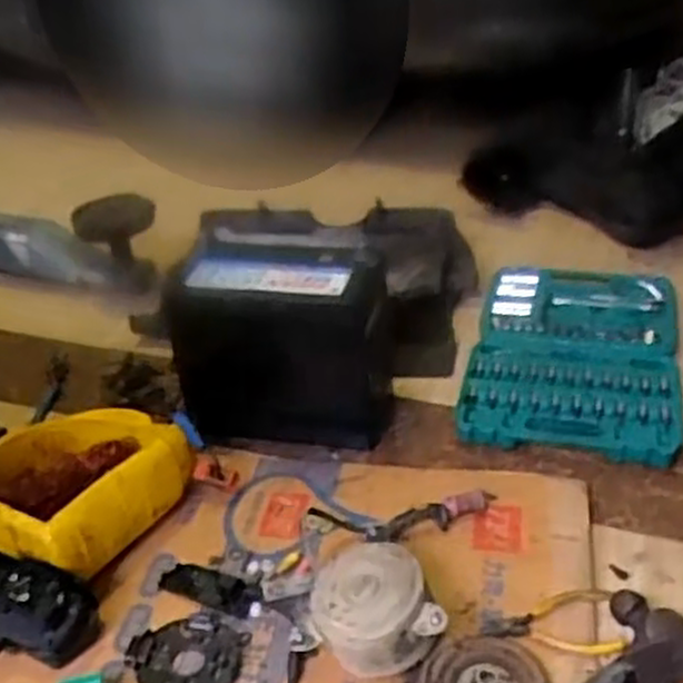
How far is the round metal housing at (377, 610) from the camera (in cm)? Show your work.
Edges: (335, 554), (417, 663)
Actual size ≈ 11.8 cm
Size in the image = √((417 - 335)² + (663 - 554)²) = 136 px
Focal length ≈ 890 px
Depth = focal length × actual size / size in the image = 890 × 11.8 / 136 = 77.2 cm
